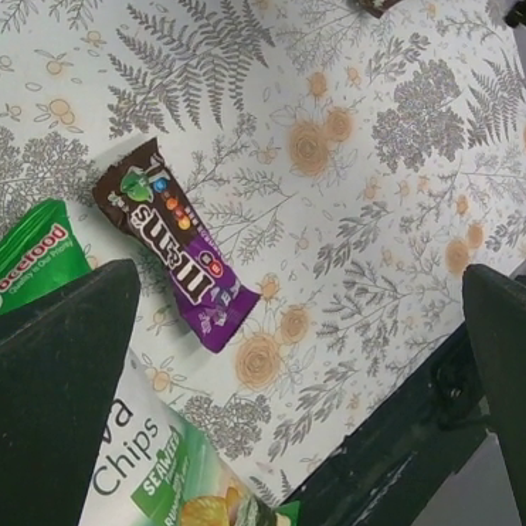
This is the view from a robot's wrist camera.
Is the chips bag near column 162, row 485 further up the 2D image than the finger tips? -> No.
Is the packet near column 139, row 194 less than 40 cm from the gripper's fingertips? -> Yes.
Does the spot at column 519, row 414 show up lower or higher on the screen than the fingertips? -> Lower.
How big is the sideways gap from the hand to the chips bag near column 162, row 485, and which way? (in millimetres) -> left: 69
